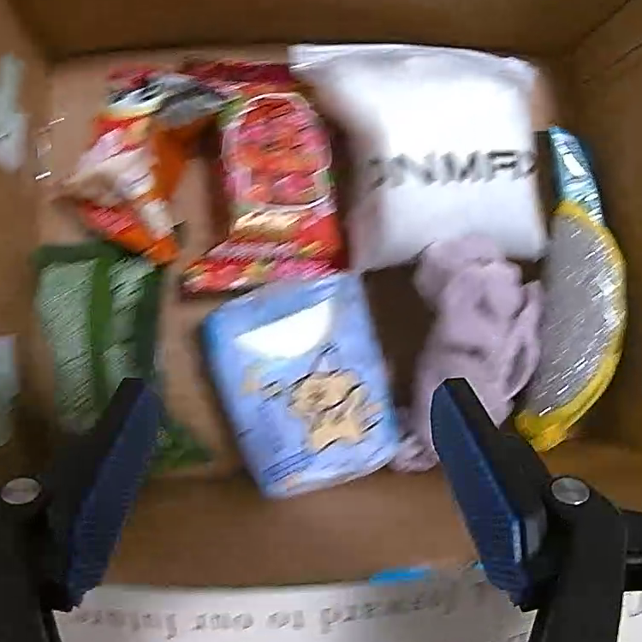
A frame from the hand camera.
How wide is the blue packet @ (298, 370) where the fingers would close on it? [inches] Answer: From the image, the width of the blue packet @ (298, 370) is estimated at 2.9 in.
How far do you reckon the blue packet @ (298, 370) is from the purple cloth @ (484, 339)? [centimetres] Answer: The distance from the blue packet @ (298, 370) to the purple cloth @ (484, 339) is 8.0 cm.
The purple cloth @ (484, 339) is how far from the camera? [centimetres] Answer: The depth of the purple cloth @ (484, 339) is 20.8 cm.
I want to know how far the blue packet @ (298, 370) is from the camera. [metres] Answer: The depth of the blue packet @ (298, 370) is 0.223 m.
